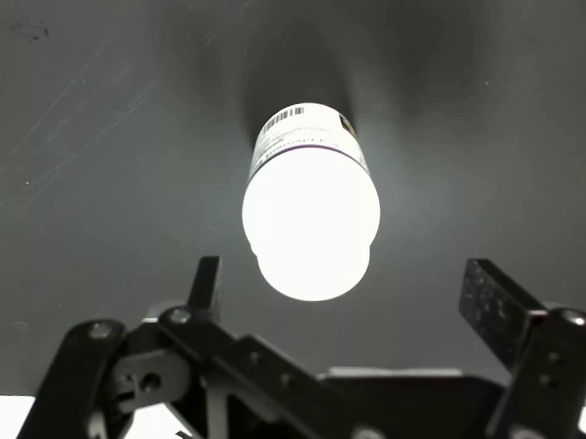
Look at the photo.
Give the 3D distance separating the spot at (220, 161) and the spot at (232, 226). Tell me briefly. That's roughly 43 millimeters.
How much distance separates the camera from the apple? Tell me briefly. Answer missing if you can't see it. missing
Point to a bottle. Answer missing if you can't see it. (310, 201)
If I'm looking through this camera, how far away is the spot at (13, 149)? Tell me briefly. Around 242 millimeters.
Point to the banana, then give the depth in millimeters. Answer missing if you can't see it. missing
